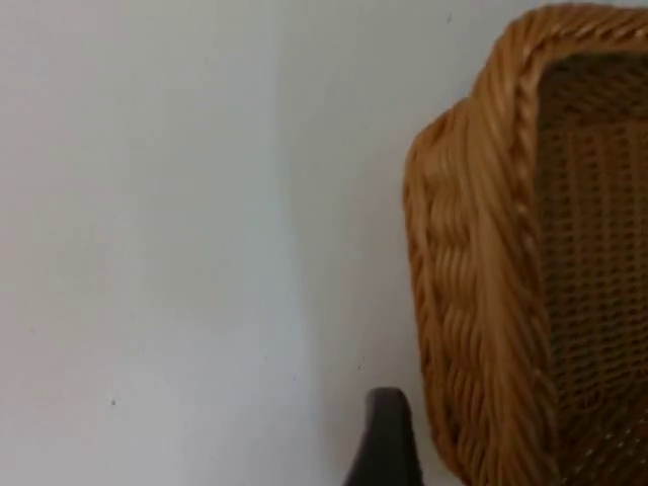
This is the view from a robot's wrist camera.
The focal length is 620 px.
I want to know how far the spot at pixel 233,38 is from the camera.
Around 186 millimeters
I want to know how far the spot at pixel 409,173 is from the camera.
Around 211 millimeters
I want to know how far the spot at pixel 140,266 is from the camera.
Around 169 millimeters
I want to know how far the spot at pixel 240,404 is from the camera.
Around 187 millimeters
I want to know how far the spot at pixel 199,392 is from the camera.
Around 180 millimeters
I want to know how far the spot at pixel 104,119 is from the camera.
Around 165 millimeters
